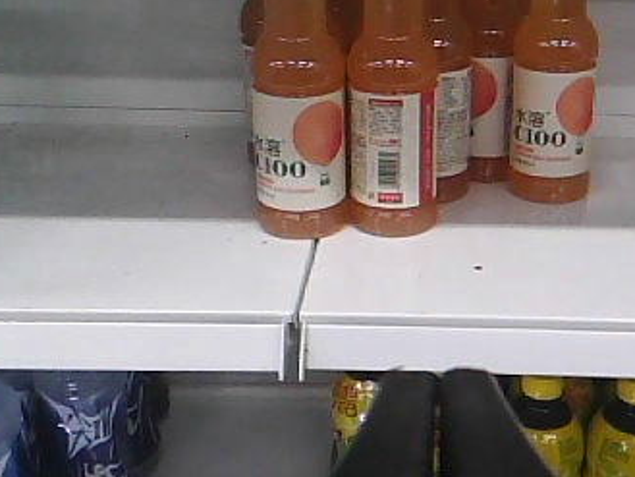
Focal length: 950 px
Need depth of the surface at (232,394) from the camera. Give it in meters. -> Around 1.028 m
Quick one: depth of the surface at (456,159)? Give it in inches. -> Around 28.3 in
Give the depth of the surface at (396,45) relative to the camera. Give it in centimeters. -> Around 62.9 cm
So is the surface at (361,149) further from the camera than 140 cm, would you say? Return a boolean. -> False
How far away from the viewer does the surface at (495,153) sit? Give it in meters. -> Around 0.756 m
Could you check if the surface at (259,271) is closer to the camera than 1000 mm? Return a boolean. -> True
